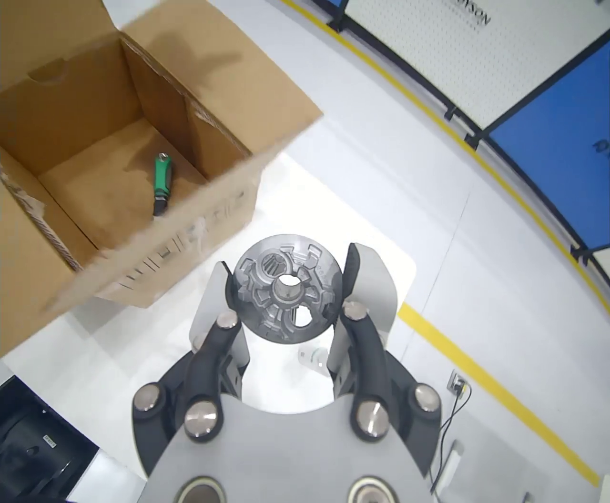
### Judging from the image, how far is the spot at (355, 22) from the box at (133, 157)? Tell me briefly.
Best guess: 229 cm.

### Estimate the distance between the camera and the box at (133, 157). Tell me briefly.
41 cm, roughly.

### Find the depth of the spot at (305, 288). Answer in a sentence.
It's about 11 cm away.

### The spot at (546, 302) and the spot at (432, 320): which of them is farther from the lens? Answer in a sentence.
The spot at (546, 302) lies farther out.

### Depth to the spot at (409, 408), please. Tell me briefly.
Depth: 6 cm.

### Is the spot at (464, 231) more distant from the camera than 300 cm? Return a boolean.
false

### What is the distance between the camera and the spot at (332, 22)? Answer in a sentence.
The depth is 183 cm.

